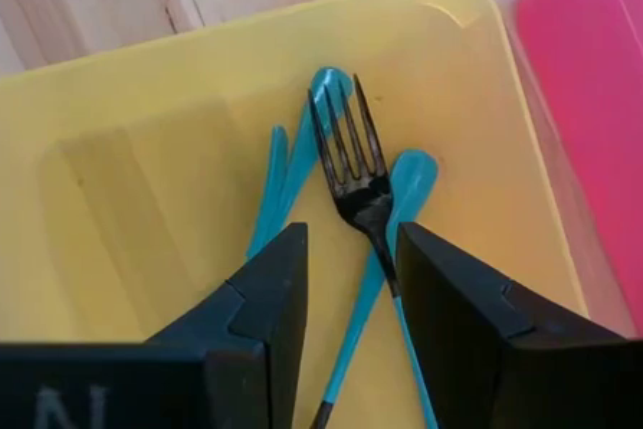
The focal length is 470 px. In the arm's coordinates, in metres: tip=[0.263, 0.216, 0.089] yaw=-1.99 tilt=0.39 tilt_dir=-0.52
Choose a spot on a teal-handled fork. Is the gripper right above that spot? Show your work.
Teal-handled fork: pixel (350, 170)
Going straight down, the gripper lands at: (334, 216)
Error right in the image ≈ 0.006 m
Error up in the image ≈ 0.020 m
Image right, in the arm's axes = (cos(yaw), sin(yaw)) = (cos(-1.99), sin(-1.99)) = (-0.407, -0.913)
Image up, in the arm's axes = (-sin(yaw), cos(yaw)) = (0.913, -0.407)
Move = error right · image right + error up · image up = 0.006 · (-0.407, -0.913) + 0.020 · (0.913, -0.407) = (0.016, -0.014) m
New position = tip + move = (0.263, 0.216) + (0.016, -0.014) = (0.279, 0.202) m
Length of the move = √(0.016² + (-0.014)²) = 0.021 m
Lined up (within 0.02 m)? 0.021 ≥ 0.02, so no
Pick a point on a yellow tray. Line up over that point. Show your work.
Yellow tray: pixel (33, 199)
Going straight down, the gripper lands at: (334, 216)
Error right in the image ≈ -0.126 m
Error up in the image ≈ 0.007 m
Image right, in the arm's axes = (cos(yaw), sin(yaw)) = (cos(-1.99), sin(-1.99)) = (-0.407, -0.913)
Image up, in the arm's axes = (-sin(yaw), cos(yaw)) = (0.913, -0.407)
Move = error right · image right + error up · image up = -0.126 · (-0.407, -0.913) + 0.007 · (0.913, -0.407) = (0.058, 0.112) m
New position = tip + move = (0.263, 0.216) + (0.058, 0.112) = (0.321, 0.328) m
Length of the move = √(0.058² + 0.112²) = 0.126 m
Lined up before the move (within 0.02 m)? 0.126 ≥ 0.02, so no
